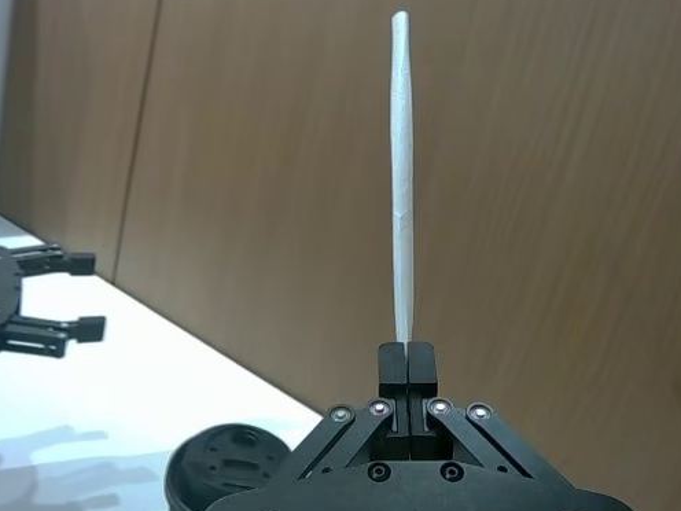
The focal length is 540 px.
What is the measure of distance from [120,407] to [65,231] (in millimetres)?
425

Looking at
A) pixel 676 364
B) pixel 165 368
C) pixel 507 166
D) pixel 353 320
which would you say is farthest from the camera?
pixel 165 368

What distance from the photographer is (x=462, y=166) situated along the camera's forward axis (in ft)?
1.627

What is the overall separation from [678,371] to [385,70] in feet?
1.224

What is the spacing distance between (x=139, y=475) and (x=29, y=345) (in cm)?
16.7

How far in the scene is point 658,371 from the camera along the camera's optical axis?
16.65 inches

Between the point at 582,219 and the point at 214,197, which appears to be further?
the point at 214,197

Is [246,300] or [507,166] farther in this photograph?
[246,300]

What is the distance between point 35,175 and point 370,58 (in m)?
0.643

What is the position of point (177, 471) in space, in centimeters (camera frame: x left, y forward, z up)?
(10.1, 34.7, -13.5)

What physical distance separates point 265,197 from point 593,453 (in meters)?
0.425

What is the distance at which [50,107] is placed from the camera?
2.800 ft

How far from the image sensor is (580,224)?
44.4cm

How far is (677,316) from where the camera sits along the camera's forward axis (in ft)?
1.346

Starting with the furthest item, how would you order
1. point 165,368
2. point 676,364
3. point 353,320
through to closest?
1. point 165,368
2. point 353,320
3. point 676,364

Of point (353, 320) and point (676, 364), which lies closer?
point (676, 364)

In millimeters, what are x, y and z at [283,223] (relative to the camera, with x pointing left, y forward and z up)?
(64, 621, 37)

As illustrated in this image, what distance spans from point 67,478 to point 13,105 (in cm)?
71.1

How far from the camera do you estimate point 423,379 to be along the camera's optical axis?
158 millimetres

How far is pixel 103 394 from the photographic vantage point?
56.5 centimetres

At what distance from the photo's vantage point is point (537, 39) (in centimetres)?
44.5

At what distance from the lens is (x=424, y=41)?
0.502 metres

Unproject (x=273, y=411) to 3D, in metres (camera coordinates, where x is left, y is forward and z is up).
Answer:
(0.072, 0.604, -0.171)
